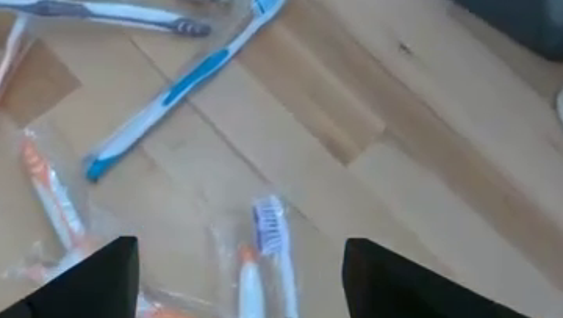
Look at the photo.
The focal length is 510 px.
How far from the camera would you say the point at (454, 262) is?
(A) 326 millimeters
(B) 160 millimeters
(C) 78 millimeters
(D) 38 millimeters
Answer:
A
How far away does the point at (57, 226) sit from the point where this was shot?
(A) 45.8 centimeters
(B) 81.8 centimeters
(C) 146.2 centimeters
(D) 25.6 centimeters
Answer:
D
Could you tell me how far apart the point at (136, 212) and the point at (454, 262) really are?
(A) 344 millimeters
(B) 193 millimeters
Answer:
B
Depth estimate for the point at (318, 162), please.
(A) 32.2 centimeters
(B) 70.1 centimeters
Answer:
A
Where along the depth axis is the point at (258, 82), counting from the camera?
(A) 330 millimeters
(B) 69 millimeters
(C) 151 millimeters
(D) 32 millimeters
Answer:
A
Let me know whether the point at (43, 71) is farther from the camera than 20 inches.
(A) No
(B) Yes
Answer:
A
